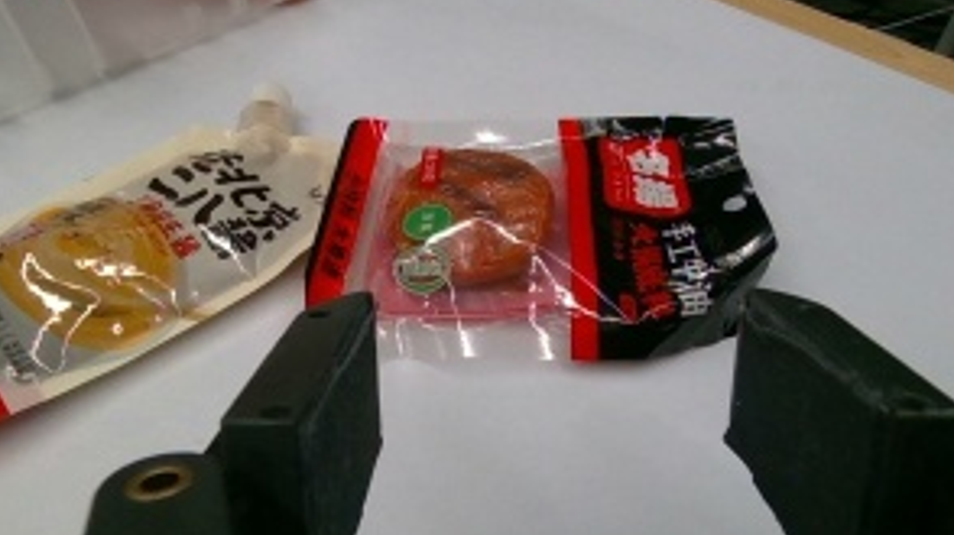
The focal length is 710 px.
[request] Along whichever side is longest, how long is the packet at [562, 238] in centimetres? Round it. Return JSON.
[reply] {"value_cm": 15}
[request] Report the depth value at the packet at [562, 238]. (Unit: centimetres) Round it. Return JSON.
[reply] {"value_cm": 24}
